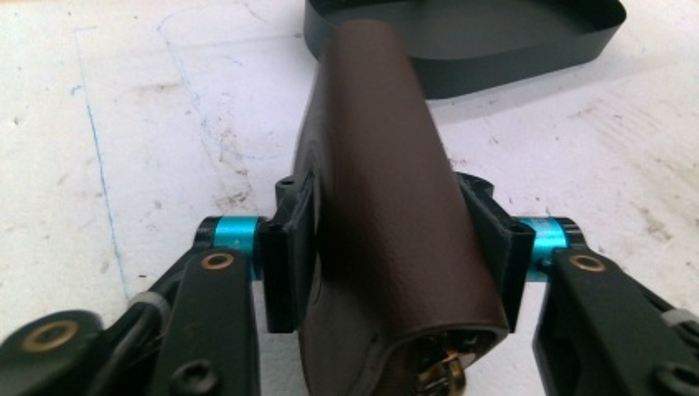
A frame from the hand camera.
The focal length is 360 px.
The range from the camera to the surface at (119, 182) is 0.168 m.
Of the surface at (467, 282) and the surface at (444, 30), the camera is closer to the surface at (467, 282).
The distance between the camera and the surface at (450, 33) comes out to 0.304 m.
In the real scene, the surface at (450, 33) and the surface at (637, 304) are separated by 0.293 m, point to point.
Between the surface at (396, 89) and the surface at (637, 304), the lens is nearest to the surface at (637, 304).
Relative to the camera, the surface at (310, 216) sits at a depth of 0.095 m.
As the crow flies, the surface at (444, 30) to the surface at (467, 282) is 0.290 m.
